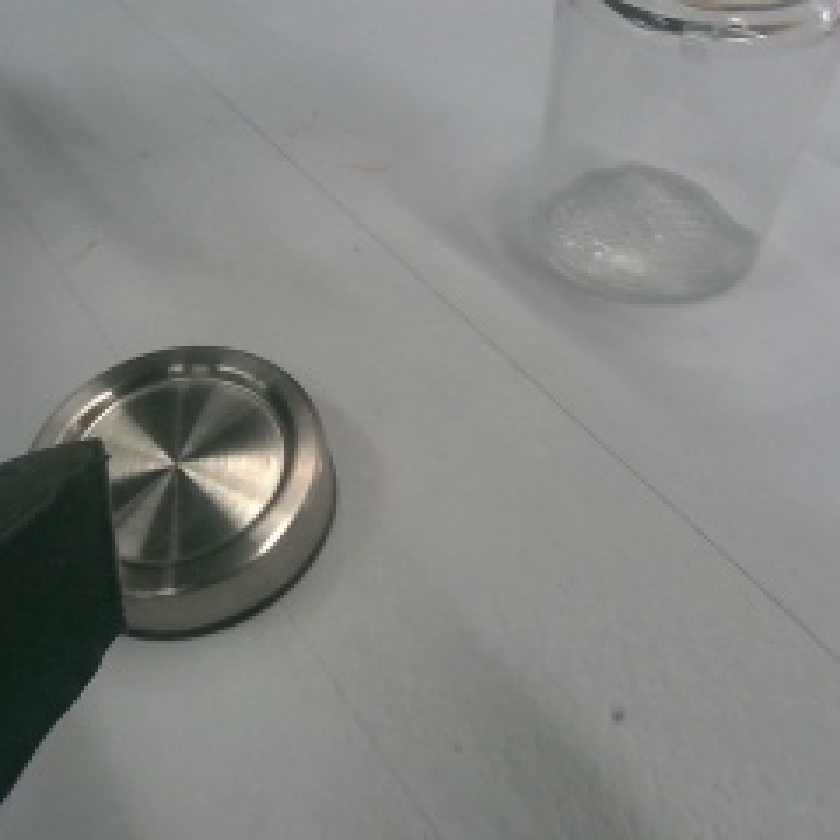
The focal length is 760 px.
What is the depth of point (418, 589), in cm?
17.9
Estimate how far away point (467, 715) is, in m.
0.16
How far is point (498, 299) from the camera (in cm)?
23.8
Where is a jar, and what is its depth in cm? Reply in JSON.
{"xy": [670, 141], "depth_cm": 20.8}
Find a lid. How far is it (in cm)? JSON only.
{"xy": [187, 481], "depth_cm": 17.6}
